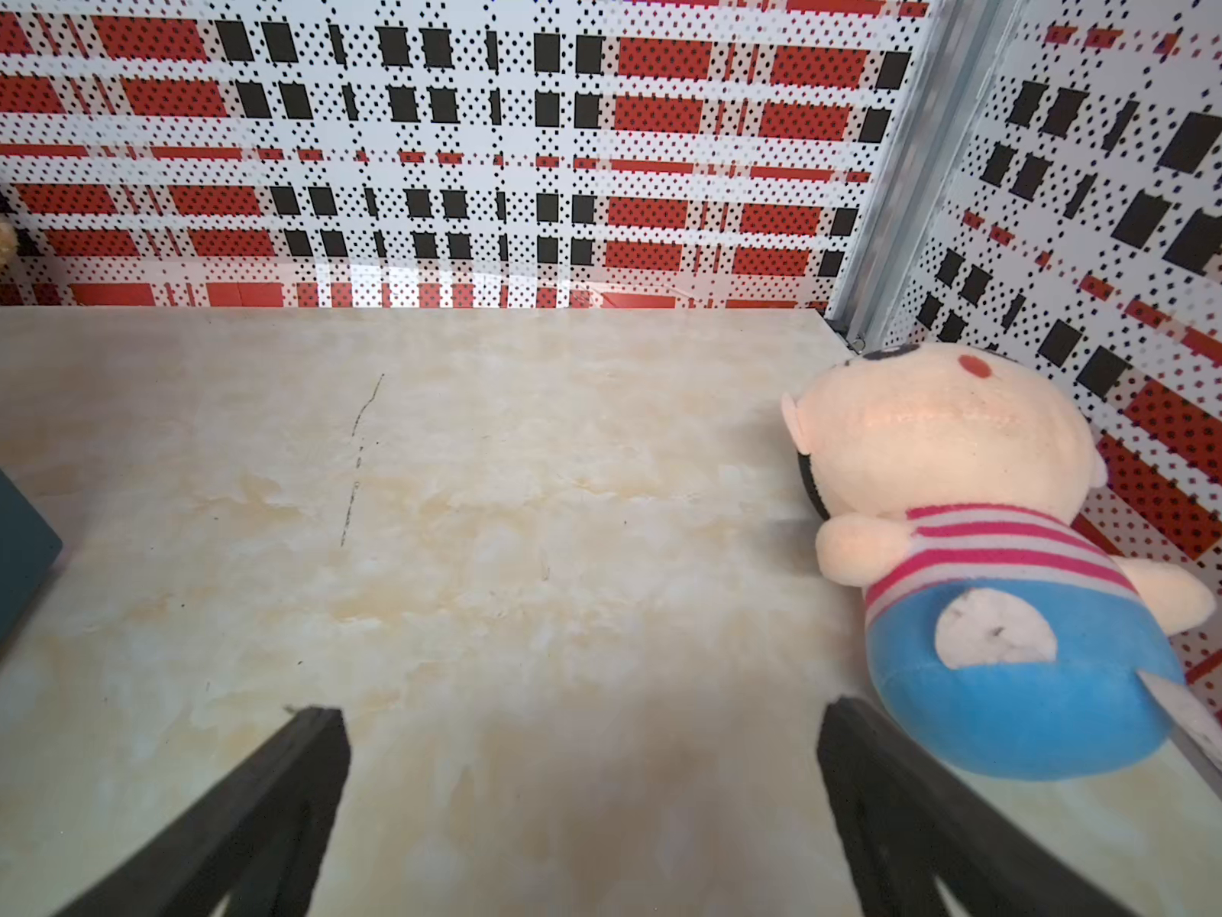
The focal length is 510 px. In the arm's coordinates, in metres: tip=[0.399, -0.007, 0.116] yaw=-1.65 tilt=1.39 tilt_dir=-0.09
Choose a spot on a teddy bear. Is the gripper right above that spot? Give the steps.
Teddy bear: at (1023, 663)
Spot straight below the gripper: (570, 914)
Gap right in the image ≈ 0.133 m
Gap up in the image ≈ 0.043 m
Image right, in the arm's axes = (cos(yaw), sin(yaw)) = (cos(-1.65), sin(-1.65)) = (-0.079, -0.997)
Image up, in the arm's axes = (-sin(yaw), cos(yaw)) = (0.997, -0.079)
Move = gap right × image right + gap up × image up = 0.133 × (-0.079, -0.997) + 0.043 × (0.997, -0.079) = (0.032, -0.136) m
Goal = tip + move = (0.399, -0.007) + (0.032, -0.136) = (0.431, -0.143) m
Length of the move = √(0.032² + (-0.136)²) = 0.140 m
Lined up (within 0.02 m)? 0.140 ≥ 0.02, so no
